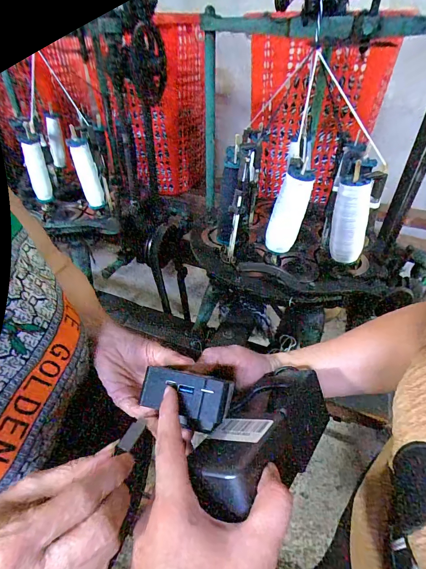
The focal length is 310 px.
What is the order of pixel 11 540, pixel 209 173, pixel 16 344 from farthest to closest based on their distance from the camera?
pixel 209 173, pixel 16 344, pixel 11 540

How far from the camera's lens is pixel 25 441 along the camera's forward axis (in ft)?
0.803

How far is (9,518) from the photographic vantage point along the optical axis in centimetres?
16.5

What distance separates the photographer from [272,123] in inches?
32.19

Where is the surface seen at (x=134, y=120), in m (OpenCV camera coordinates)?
(-0.224, -0.469, 0.890)

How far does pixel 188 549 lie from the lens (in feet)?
0.559

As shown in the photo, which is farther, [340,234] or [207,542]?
[340,234]

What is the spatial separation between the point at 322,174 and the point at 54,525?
93.1 centimetres

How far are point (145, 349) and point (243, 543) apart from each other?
191 millimetres

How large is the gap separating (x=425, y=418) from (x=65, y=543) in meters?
0.231

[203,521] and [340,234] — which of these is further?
[340,234]

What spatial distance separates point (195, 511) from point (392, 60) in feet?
3.051

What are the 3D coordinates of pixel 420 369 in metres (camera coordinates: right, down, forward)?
(0.154, 0.063, 0.231)

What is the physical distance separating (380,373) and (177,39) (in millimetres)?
912

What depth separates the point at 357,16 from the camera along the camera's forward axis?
476mm

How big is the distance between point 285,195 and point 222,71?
733 millimetres

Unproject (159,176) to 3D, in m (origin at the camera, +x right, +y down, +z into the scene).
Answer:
(-0.179, -0.359, 1.039)

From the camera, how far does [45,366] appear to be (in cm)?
27.1

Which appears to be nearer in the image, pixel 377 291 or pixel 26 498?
pixel 26 498

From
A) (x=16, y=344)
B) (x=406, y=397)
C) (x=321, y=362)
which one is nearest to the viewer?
(x=406, y=397)

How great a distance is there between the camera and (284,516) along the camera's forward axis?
181 millimetres

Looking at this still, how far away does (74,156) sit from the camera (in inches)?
26.06

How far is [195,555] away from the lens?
0.168 metres
